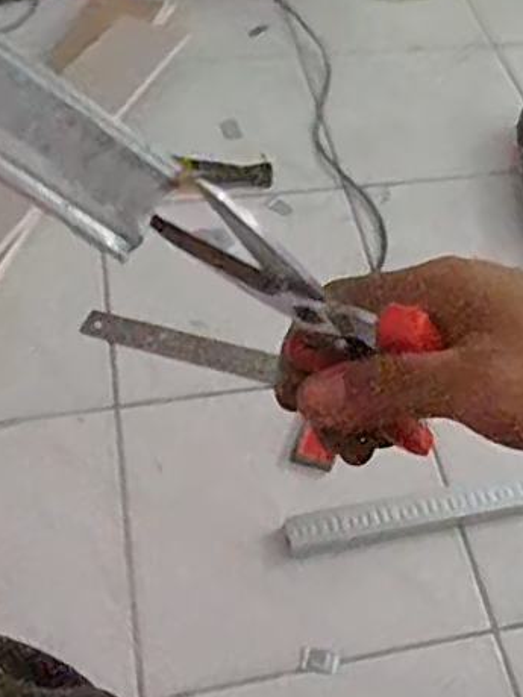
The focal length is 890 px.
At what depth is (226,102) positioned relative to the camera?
1.30 metres

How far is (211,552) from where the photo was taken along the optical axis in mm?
770

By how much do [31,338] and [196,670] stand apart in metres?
0.39

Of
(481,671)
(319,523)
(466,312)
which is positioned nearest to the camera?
(466,312)

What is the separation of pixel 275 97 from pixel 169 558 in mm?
750

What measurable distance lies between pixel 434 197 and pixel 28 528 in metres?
0.65

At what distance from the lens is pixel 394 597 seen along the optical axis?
777 millimetres

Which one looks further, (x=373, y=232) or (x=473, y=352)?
(x=373, y=232)

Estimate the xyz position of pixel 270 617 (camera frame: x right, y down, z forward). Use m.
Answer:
(0.009, 0.231, 0.754)

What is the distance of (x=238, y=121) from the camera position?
1278 mm

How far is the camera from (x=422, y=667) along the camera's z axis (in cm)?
72.0

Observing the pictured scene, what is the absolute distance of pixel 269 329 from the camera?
3.440 feet

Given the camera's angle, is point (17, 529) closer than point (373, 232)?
Yes

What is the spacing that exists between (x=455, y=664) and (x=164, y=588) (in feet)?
0.83

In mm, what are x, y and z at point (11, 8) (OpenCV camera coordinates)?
(-369, -510, 1434)

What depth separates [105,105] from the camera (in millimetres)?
1401

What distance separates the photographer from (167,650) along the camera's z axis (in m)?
0.73

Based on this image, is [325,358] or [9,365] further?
[9,365]

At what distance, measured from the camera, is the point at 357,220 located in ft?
3.68

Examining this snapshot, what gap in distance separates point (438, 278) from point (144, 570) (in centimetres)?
51.3

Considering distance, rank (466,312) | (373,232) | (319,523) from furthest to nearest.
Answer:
(373,232) → (319,523) → (466,312)

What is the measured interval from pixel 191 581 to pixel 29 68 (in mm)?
999

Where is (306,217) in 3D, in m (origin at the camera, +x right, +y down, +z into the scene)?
(0.059, -0.162, 1.122)
